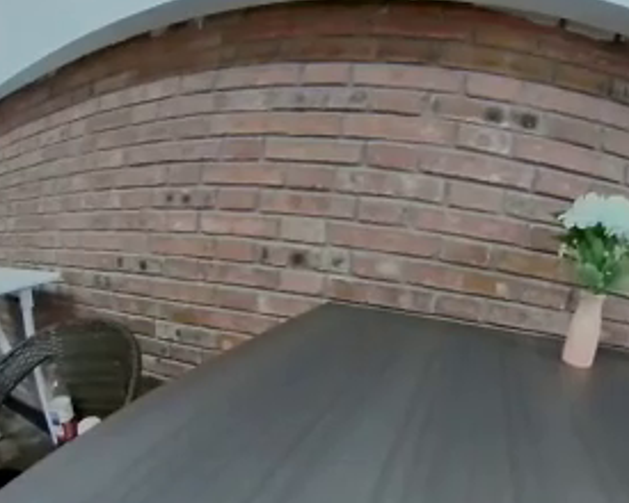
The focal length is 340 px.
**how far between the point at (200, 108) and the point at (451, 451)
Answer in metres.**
0.982

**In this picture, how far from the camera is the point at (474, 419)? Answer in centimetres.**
30.2

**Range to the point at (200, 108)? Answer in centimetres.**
96.5

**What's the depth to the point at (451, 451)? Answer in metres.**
0.253

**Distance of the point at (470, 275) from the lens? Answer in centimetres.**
67.6

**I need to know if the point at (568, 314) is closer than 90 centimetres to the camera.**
Yes

